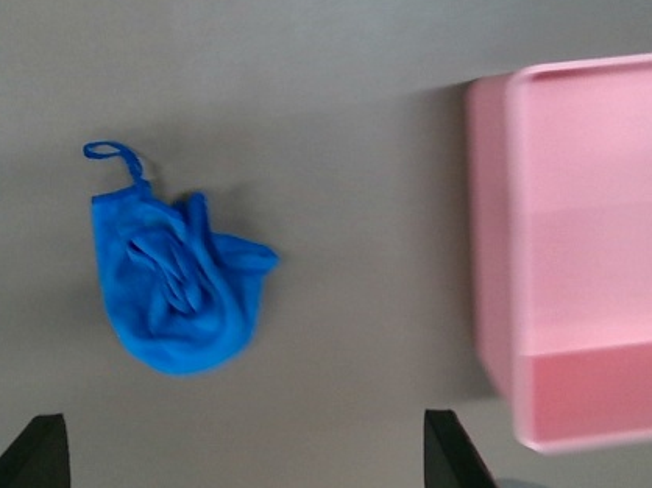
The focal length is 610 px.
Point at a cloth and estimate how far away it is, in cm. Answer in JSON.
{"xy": [180, 282], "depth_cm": 41.1}
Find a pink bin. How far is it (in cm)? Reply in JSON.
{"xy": [627, 173], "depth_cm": 43.8}
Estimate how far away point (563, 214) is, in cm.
44.3
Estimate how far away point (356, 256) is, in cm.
44.8
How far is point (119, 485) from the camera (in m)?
0.48
